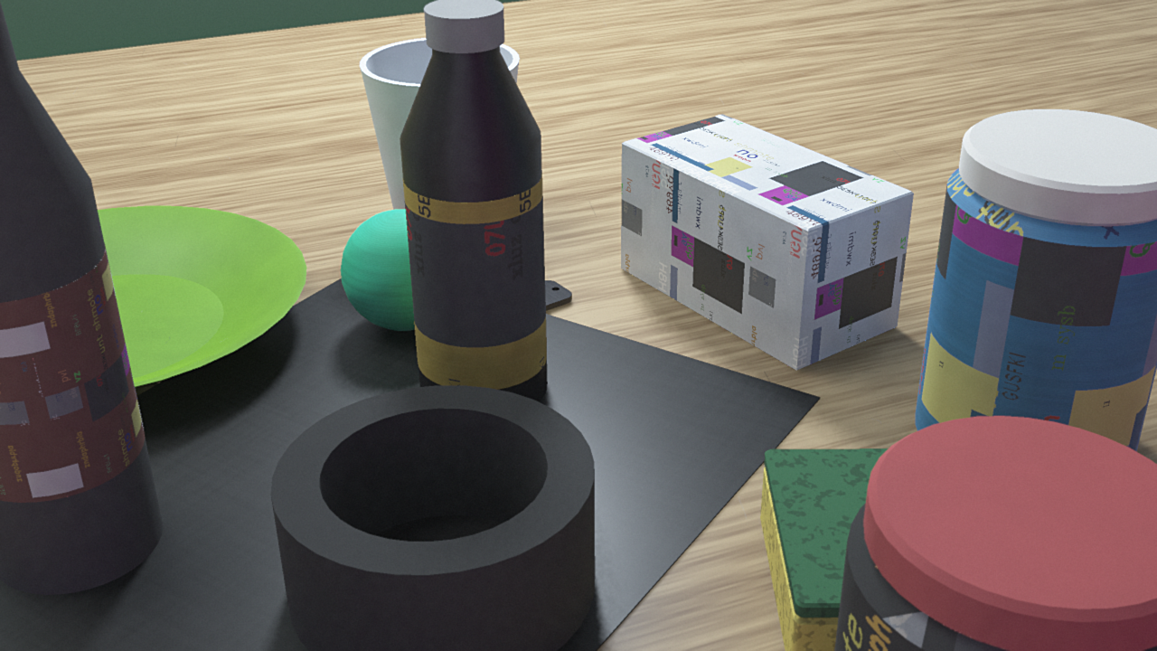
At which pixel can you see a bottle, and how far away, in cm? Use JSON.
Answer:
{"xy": [475, 210], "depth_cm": 50.1}

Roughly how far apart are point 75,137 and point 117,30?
10.347 ft

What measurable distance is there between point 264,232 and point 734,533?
0.308 metres

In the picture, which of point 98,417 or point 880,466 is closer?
point 880,466

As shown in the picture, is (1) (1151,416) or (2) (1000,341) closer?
(2) (1000,341)

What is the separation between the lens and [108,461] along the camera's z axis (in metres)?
0.444

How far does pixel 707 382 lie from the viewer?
1.882 feet

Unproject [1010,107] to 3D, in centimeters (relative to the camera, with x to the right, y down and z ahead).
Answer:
(29.1, -14.7, 87.9)

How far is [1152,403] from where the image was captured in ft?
1.825

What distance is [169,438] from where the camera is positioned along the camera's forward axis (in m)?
0.539

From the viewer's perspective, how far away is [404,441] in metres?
0.472

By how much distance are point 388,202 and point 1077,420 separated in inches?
16.35

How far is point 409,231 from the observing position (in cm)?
52.5

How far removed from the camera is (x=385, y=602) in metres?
0.395

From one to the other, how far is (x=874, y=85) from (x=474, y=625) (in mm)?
629

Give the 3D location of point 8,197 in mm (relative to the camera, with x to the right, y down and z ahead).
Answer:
(-171, -38, 390)

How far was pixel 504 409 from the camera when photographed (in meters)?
0.468

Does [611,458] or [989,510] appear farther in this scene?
[611,458]
